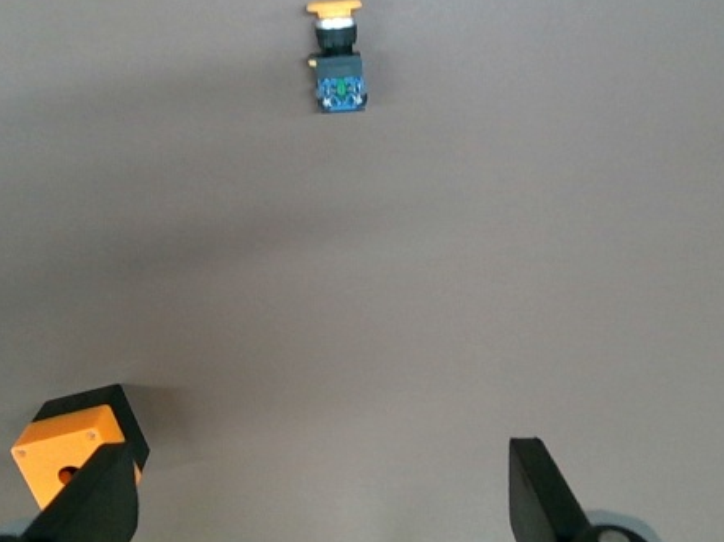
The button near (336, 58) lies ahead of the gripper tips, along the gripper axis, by 30.7 centimeters.
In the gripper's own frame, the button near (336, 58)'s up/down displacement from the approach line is 14.1 centimeters up.
